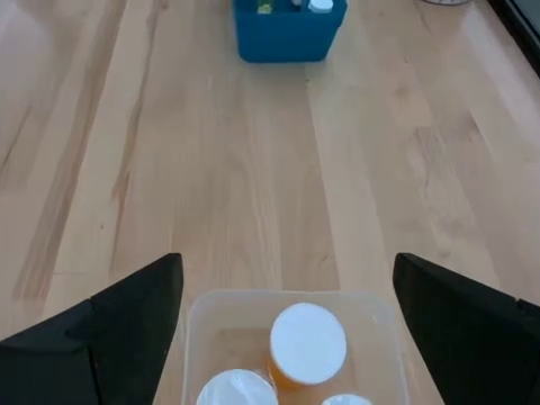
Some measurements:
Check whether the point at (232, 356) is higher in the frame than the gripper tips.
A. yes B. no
B. no
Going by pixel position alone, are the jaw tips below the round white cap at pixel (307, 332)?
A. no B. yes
A. no
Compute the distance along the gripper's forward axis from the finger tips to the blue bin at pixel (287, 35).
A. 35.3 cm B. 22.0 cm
A. 35.3 cm
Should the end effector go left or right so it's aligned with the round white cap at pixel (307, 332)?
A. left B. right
B. right
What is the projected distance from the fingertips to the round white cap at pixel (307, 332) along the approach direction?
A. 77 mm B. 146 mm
A. 77 mm
